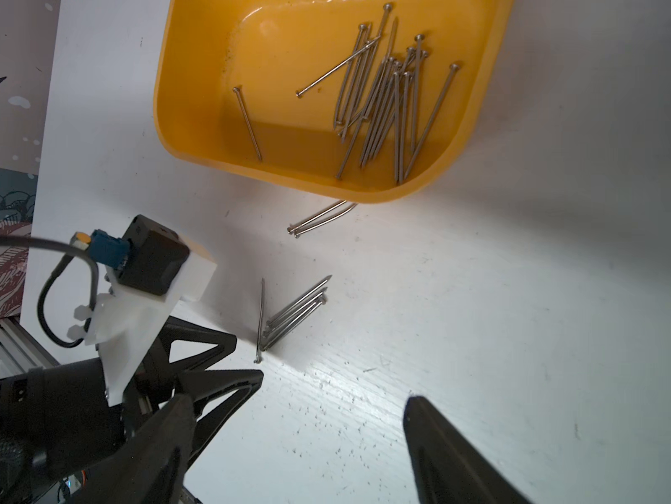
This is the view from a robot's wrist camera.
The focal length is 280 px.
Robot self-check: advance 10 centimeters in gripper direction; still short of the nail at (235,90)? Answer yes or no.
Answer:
Yes
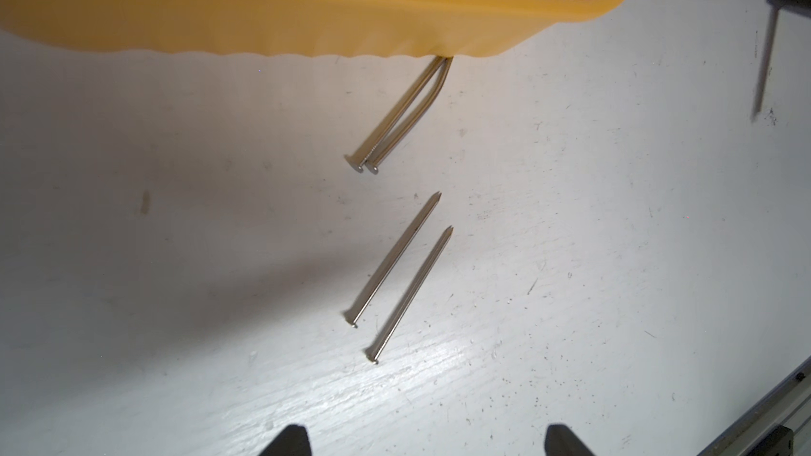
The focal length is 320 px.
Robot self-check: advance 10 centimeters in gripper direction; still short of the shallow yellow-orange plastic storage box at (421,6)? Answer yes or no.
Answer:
No
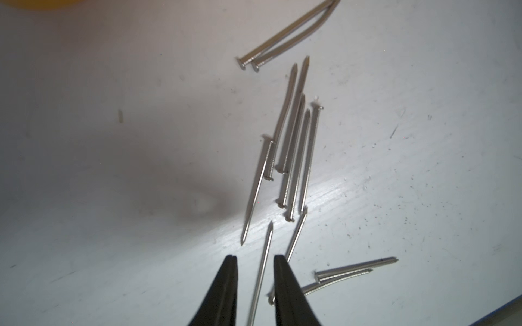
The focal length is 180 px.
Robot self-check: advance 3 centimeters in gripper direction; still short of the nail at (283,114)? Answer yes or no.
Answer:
Yes
